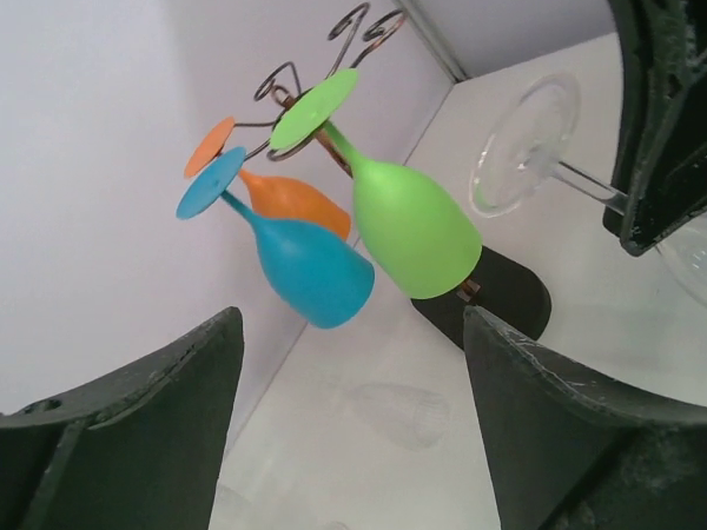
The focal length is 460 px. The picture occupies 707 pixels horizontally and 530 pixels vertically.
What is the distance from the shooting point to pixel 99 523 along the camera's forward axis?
7.1cm

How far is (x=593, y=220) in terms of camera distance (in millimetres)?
515

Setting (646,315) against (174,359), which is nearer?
(174,359)

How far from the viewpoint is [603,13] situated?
2.384ft

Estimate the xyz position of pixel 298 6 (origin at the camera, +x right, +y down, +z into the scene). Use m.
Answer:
(-0.096, -0.452, 0.793)

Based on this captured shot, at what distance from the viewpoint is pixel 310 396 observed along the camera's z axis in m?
0.689

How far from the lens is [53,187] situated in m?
0.620

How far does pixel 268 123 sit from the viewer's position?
0.778m

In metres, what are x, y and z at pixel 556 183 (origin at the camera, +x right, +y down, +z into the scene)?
(0.265, -0.107, 0.592)

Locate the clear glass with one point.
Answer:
(523, 143)

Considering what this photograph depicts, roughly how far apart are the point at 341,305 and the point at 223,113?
475 millimetres

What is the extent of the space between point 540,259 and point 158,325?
559 mm

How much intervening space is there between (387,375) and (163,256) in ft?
1.269

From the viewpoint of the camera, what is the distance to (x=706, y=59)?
16.3 centimetres

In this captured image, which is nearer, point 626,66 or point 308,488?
point 626,66

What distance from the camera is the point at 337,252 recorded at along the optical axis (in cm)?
40.1

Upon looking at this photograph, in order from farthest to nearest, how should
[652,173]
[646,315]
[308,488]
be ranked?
[308,488] > [646,315] > [652,173]

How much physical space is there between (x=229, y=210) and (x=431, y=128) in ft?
1.446
